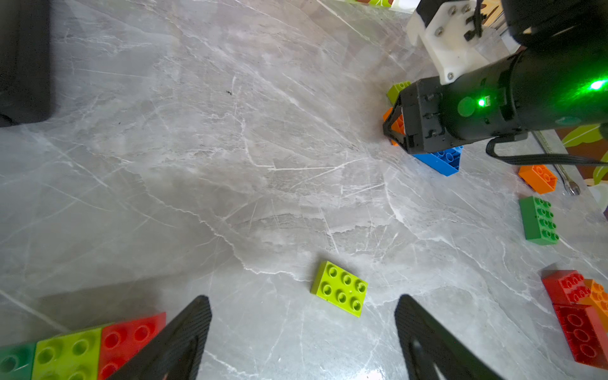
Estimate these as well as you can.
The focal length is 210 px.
Robot, how far forward along the tool axis is the lime brick at pixel (340,288) from your fingertips? I need it in centimeters. Leave out the unit.
8.1
distance left right from fingers to the lime brick at pixel (340,288)? I need it in centimeters. Leave out the unit. Use signs: + is right.
+3.7
